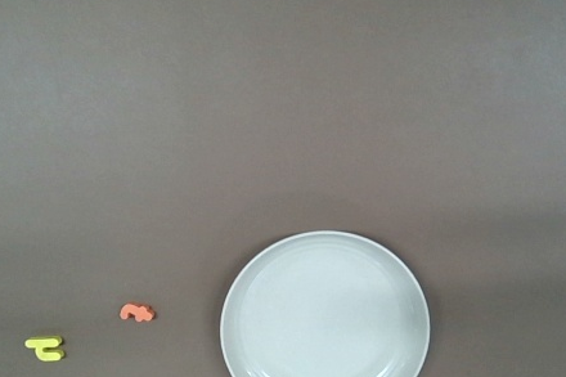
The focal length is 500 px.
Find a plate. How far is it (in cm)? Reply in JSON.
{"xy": [326, 318], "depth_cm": 48.9}
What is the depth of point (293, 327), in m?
0.49
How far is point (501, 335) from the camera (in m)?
0.49
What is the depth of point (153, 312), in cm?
49.2
